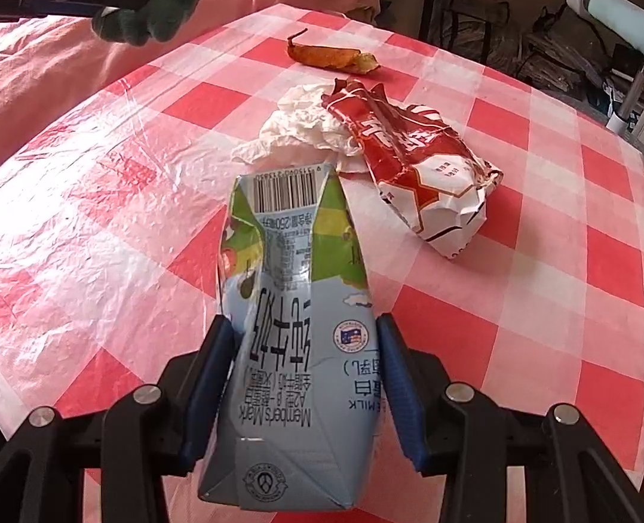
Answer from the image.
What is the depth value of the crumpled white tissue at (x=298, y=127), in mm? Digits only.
223
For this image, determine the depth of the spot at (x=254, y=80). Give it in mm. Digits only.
287
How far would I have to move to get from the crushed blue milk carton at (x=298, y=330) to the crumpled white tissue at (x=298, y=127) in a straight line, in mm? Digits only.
158
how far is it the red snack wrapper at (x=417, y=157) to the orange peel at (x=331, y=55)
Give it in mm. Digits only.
163
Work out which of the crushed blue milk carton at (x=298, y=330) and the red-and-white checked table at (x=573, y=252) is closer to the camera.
crushed blue milk carton
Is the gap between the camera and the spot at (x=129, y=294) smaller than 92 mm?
no
